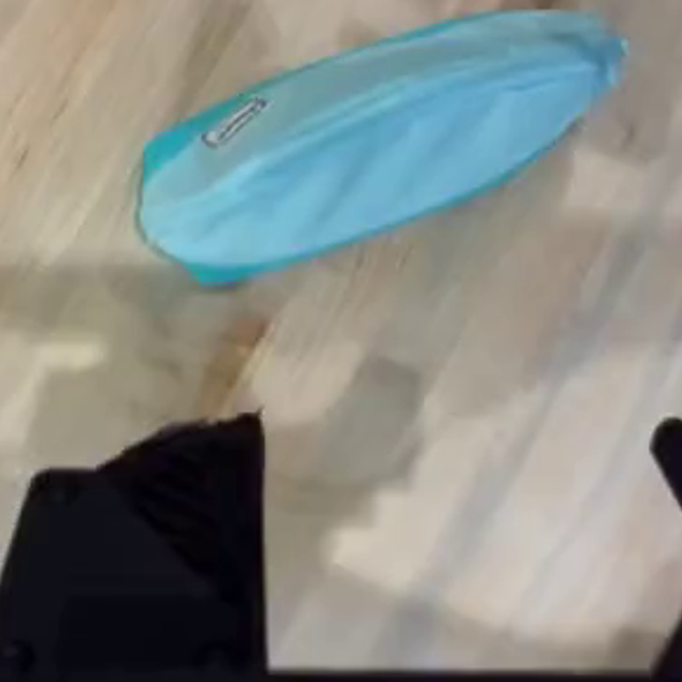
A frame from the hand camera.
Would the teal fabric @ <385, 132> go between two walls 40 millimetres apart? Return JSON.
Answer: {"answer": false}
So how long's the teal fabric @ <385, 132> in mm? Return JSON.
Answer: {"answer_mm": 231}
